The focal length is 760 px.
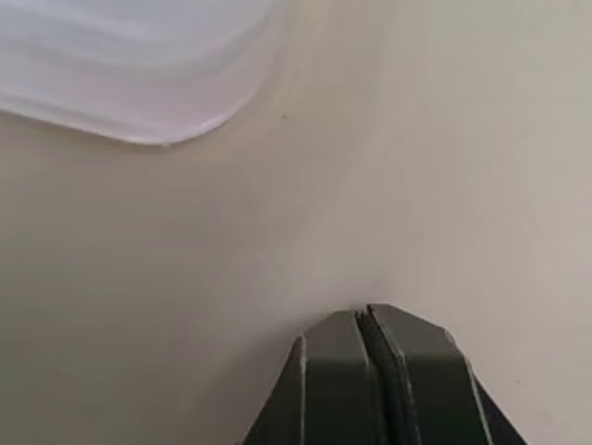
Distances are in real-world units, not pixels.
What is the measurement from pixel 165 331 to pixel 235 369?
0.034 feet

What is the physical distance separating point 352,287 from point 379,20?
0.039m

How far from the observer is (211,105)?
102 mm

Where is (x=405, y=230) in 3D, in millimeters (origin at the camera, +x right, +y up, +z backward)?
(15, -1, -106)

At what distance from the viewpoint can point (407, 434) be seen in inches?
2.55

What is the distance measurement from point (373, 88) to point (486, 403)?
0.053 metres

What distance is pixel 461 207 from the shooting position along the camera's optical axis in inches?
4.25

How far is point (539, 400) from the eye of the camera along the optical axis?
0.102 meters

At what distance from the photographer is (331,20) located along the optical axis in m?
0.109

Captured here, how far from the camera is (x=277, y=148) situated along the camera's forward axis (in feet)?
0.343

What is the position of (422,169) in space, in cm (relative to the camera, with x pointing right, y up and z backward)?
(1.8, 0.7, -10.8)

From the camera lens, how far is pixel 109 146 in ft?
0.328

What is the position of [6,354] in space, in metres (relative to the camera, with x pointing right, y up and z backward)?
(-0.036, -0.016, -0.093)

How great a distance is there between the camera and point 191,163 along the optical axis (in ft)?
0.334

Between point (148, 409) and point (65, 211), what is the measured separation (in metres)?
0.027

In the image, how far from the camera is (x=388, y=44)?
4.38 inches

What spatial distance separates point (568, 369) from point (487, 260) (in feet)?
0.063

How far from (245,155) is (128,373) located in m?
0.033
